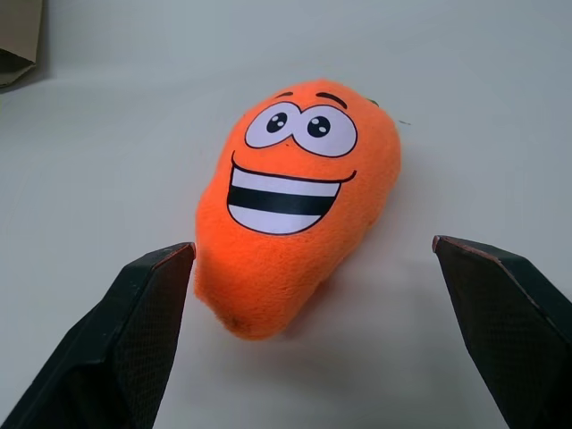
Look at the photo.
camera to the carrot at column 295, row 206 distance pls
(Unit: cm) Reply in plain English. The estimated depth of the carrot at column 295, row 206 from the camera is 10.4 cm.
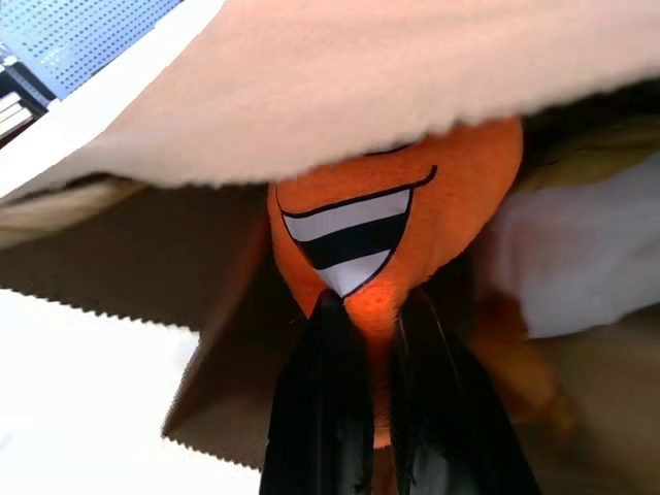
camera to the carrot at column 397, row 237 distance pls
(Unit: cm) Reply in plain English. The estimated depth of the carrot at column 397, row 237 from the camera is 7.8 cm.
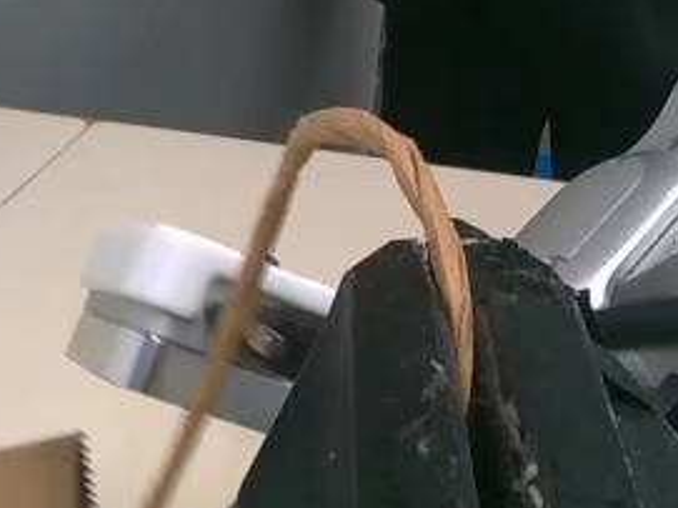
camera to point column 536, row 143 distance pls
(Unit: cm) Reply in plain English. The estimated depth of point column 536, row 143 from the camera is 94.0 cm.
